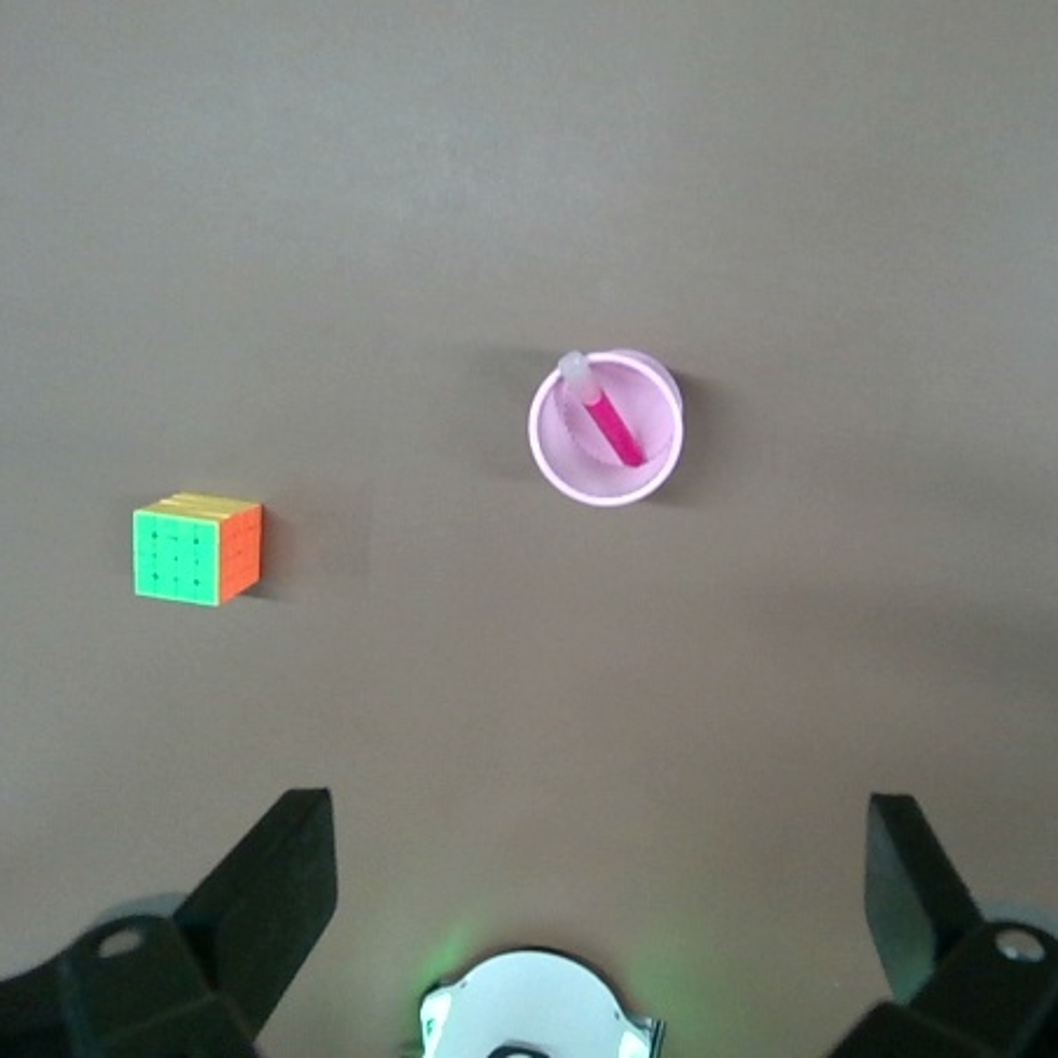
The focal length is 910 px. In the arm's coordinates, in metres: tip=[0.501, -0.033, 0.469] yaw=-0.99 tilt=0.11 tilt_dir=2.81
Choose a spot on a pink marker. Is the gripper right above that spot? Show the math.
Pink marker: at (575, 370)
Spot straight below the gripper: (703, 490)
Offset right in the picture ≈ -0.066 m
Offset up in the picture ≈ 0.085 m
Picture right, in the arm's axes = (cos(yaw), sin(yaw)) = (cos(-0.99), sin(-0.99)) = (0.549, -0.836)
Picture up, in the arm's axes = (-sin(yaw), cos(yaw)) = (0.836, 0.549)
Move = offset right * picture right + offset up * picture up = -0.066 * (0.549, -0.836) + 0.085 * (0.836, 0.549) = (0.035, 0.102) m
Target = tip + move = (0.501, -0.033) + (0.035, 0.102) = (0.536, 0.069) m
Length of the move = sqrt(0.035^2 + 0.102^2) = 0.108 m
Lined up (within 0.02 m)? 0.108 >= 0.02, so no
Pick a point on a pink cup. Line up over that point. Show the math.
Pink cup: at (575, 461)
Spot straight below the gripper: (703, 490)
Offset right in the picture ≈ -0.081 m
Offset up in the picture ≈ 0.027 m
Picture right, in the arm's axes = (cos(yaw), sin(yaw)) = (cos(-0.99), sin(-0.99)) = (0.549, -0.836)
Picture up, in the arm's axes = (-sin(yaw), cos(yaw)) = (0.836, 0.549)
Move = offset right * picture right + offset up * picture up = -0.081 * (0.549, -0.836) + 0.027 * (0.836, 0.549) = (-0.022, 0.083) m
Target = tip + move = (0.501, -0.033) + (-0.022, 0.083) = (0.479, 0.050) m
Length of the move = sqrt((-0.022)^2 + 0.083^2) = 0.086 m
Lined up already (within 0.02 m)? 0.086 >= 0.02, so no
